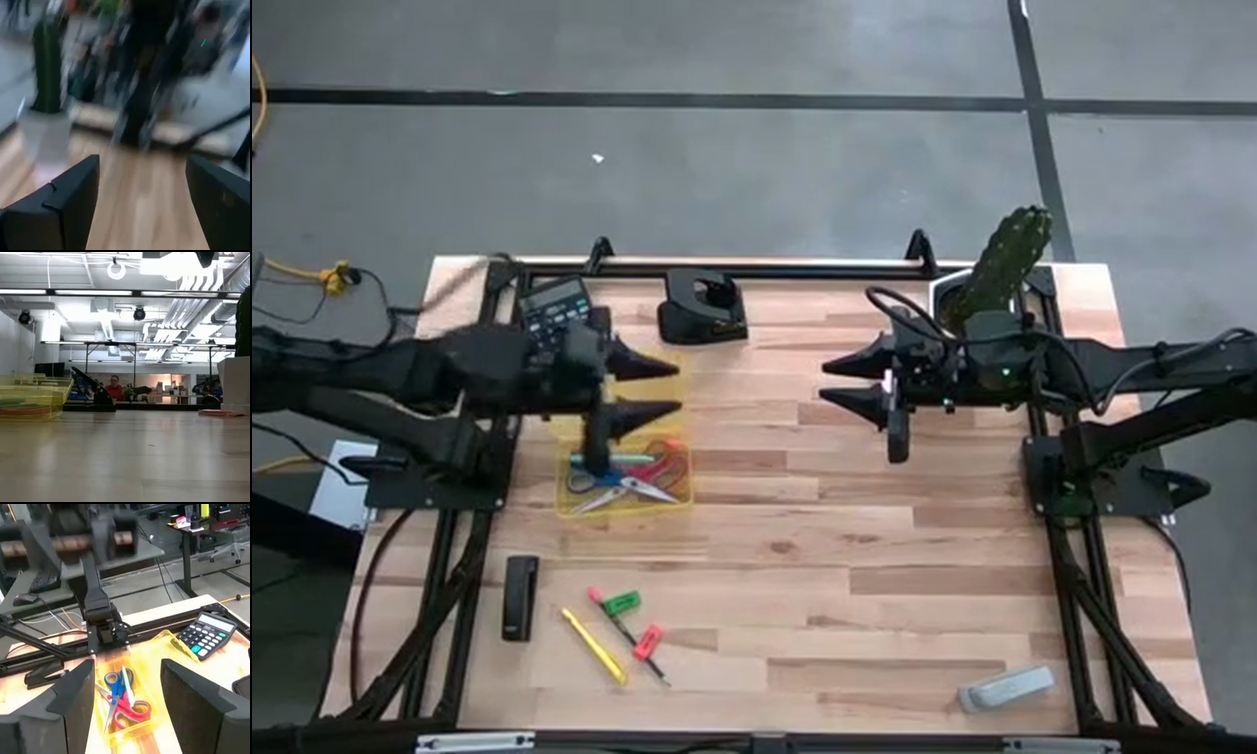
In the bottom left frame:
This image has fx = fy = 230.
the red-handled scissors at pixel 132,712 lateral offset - Right by 37 millimeters.
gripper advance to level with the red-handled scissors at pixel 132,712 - 277 millimeters.
